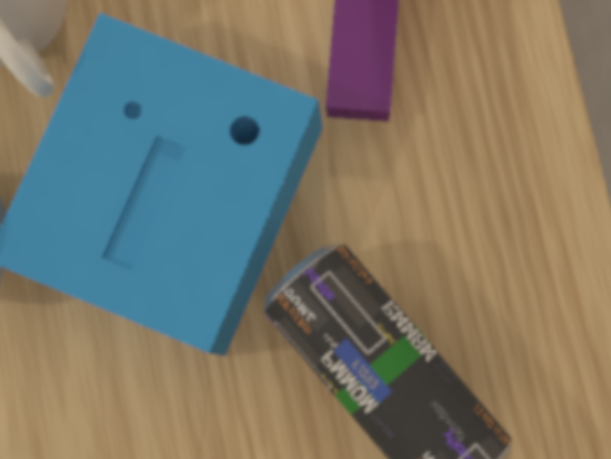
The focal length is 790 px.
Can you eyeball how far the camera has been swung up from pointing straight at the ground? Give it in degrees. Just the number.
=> 12
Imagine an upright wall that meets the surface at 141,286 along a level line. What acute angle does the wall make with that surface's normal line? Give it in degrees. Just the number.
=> 0
